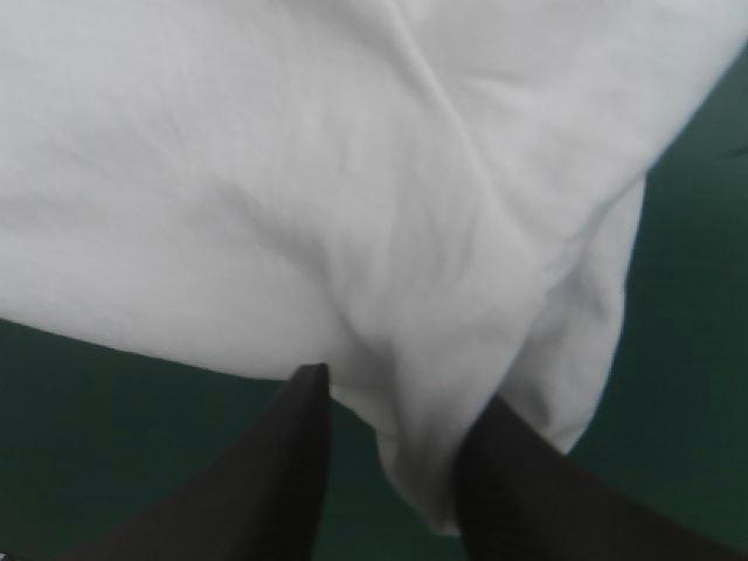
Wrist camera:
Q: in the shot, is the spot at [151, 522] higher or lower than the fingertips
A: lower
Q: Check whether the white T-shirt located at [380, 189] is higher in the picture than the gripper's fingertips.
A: yes
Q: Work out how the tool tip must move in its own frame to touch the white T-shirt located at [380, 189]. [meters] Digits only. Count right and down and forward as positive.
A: (0.00, -0.04, 0.02)
